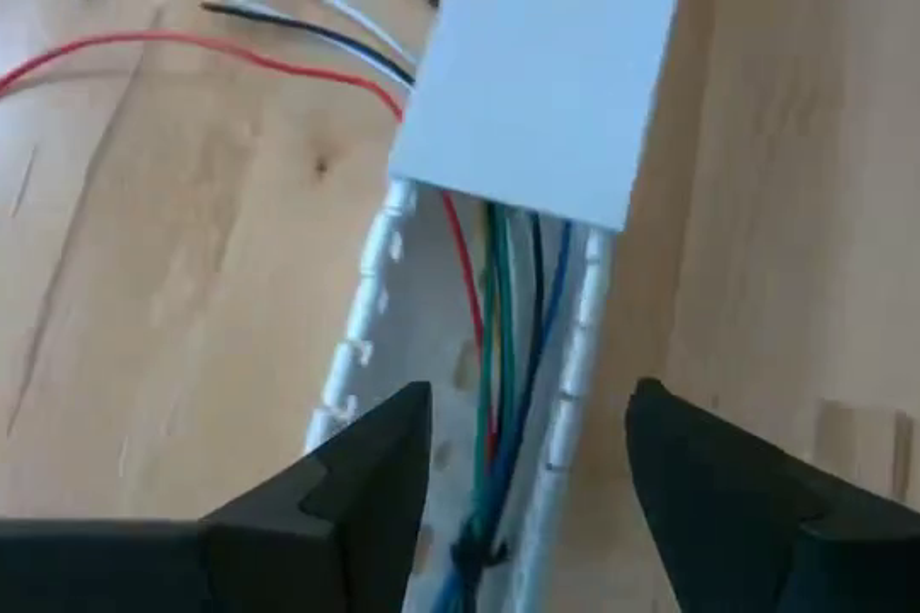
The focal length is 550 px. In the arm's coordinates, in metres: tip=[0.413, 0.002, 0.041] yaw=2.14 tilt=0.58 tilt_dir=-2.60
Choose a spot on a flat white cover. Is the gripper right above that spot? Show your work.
Flat white cover: at (532, 94)
Going straight down, the gripper lands at: (511, 416)
Offset right in the picture: about 0.002 m
Offset up in the picture: about 0.065 m
Picture right, in the arm's axes = (cos(yaw), sin(yaw)) = (cos(2.14), sin(2.14)) = (-0.539, 0.842)
Picture up, in the arm's axes = (-sin(yaw), cos(yaw)) = (-0.842, -0.539)
Move = offset right * picture right + offset up * picture up = 0.002 * (-0.539, 0.842) + 0.065 * (-0.842, -0.539) = (-0.056, -0.033) m
Goal = tip + move = (0.413, 0.002) + (-0.056, -0.033) = (0.357, -0.031) m
Distance to move = sqrt((-0.056)^2 + (-0.033)^2) = 0.065 m
Lined up (within 0.02 m)? 0.065 >= 0.02, so no
